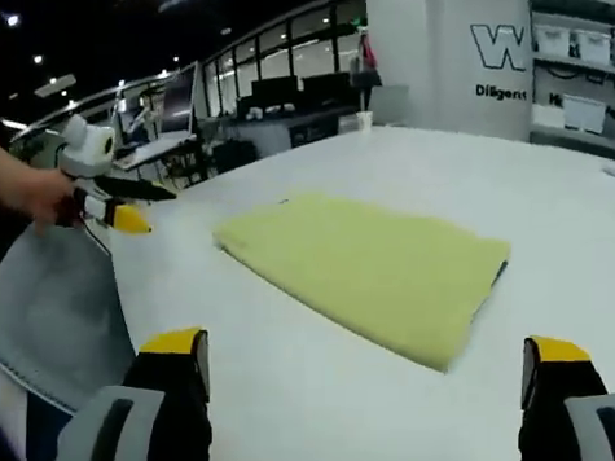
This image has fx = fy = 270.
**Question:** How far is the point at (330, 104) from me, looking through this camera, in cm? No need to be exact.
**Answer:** approx. 277 centimeters

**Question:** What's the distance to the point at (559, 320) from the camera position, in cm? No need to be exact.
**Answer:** approx. 17 centimeters

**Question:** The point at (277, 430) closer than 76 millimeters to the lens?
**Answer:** no

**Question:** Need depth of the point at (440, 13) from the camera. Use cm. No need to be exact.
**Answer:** approx. 183 centimeters

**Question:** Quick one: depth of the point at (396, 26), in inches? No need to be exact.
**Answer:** approx. 80 inches

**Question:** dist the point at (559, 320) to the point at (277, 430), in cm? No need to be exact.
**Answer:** approx. 27 centimeters

